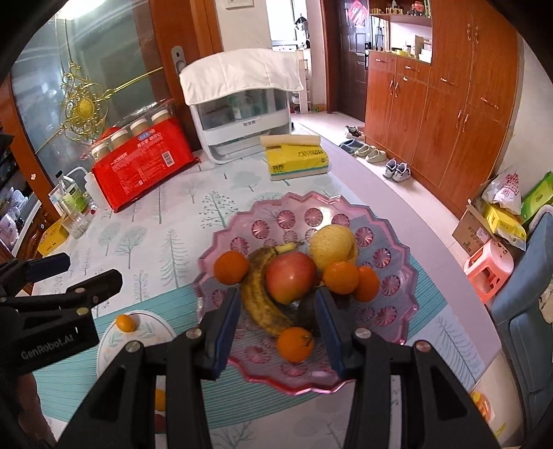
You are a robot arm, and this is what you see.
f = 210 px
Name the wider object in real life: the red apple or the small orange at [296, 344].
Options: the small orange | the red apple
the red apple
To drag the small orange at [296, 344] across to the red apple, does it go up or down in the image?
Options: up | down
up
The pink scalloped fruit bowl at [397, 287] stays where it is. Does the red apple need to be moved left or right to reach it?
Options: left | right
right
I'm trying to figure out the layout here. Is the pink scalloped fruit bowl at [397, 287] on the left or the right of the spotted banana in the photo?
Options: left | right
right
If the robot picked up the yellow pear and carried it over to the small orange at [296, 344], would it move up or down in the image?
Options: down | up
down
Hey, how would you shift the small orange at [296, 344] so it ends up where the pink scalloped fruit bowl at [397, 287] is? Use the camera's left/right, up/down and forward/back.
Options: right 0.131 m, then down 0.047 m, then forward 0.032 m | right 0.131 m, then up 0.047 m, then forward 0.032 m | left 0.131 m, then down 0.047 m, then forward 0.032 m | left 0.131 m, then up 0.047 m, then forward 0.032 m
right 0.131 m, then up 0.047 m, then forward 0.032 m
